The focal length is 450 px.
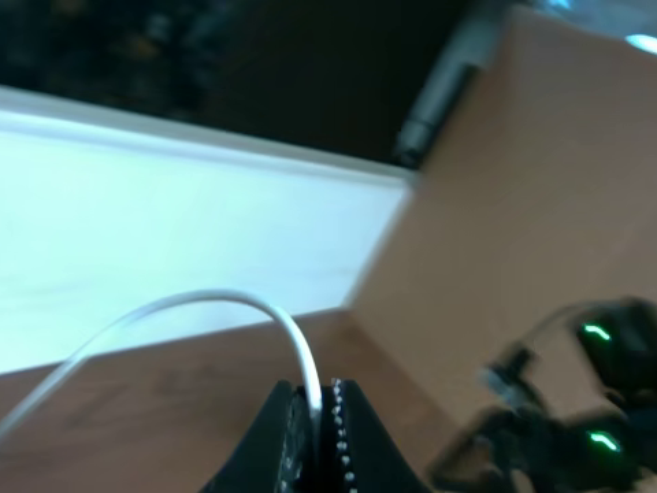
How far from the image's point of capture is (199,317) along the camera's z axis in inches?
31.51

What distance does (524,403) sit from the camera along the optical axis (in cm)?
39.7

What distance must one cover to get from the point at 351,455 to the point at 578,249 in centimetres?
86.5

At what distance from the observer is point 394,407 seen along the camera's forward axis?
36.57 inches

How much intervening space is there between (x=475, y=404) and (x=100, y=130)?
86.0 centimetres

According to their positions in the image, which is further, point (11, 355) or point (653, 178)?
point (653, 178)

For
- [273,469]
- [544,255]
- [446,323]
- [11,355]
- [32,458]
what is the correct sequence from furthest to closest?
1. [446,323]
2. [544,255]
3. [11,355]
4. [32,458]
5. [273,469]

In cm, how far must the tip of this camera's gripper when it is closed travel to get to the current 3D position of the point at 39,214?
52.5

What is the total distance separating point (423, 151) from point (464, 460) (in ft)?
2.432

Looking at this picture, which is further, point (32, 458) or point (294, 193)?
point (294, 193)

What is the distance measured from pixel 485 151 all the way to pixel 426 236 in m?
0.218

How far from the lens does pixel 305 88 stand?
0.738 m

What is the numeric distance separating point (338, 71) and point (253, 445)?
0.771 metres

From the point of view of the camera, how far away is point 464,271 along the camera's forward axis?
3.099ft

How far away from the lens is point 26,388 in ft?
1.941

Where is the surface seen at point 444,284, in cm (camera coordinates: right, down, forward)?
(25.1, 8.2, 97.6)

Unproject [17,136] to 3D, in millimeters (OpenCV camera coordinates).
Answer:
(-318, -112, 441)

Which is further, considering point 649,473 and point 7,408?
point 7,408

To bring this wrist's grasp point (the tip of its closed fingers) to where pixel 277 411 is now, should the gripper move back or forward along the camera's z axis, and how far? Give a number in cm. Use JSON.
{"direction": "back", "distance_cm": 1.9}

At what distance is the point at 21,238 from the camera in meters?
0.500

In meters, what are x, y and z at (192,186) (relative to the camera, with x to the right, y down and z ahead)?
(-0.192, -0.084, 0.622)

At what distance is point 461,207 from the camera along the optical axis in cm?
94.2

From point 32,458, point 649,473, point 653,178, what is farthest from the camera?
point 653,178

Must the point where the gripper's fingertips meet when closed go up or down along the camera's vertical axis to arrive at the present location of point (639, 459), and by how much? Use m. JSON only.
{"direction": "down", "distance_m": 0.121}

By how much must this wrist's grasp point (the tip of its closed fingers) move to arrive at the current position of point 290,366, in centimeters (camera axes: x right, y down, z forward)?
(-7.2, 20.5, 79.2)

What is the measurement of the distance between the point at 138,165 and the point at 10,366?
332mm

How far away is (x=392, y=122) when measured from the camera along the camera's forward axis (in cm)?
92.9
